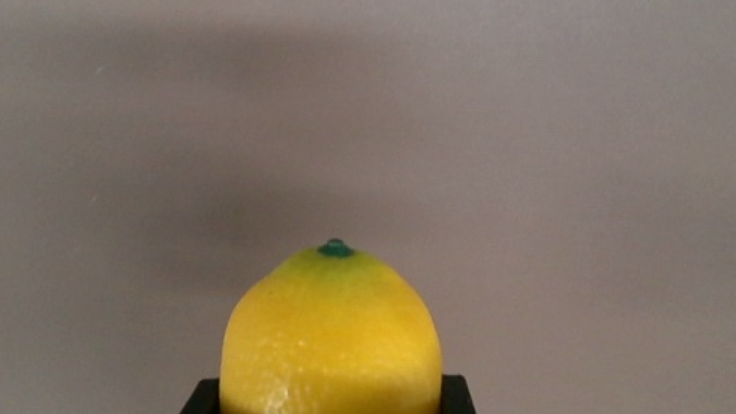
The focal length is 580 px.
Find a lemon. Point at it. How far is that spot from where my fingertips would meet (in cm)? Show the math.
Where the fingertips would meet: at (331, 402), depth ≈ 16.4 cm
Lemon: at (330, 369), depth ≈ 12.8 cm
Forward = object depth - fingertip depth = 12.8 - 16.4 = -3.6 cm
Right of the fingertips ≈ 0.2 cm
Down from the fingertips ≈ -2.0 cm
Total distance = √(forward² + right² + down²) = √((-3.6)² + 0.2² + (-2.0)²) = 4.1 cm
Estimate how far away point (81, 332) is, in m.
0.388
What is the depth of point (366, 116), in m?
0.334
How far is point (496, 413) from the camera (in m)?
0.397
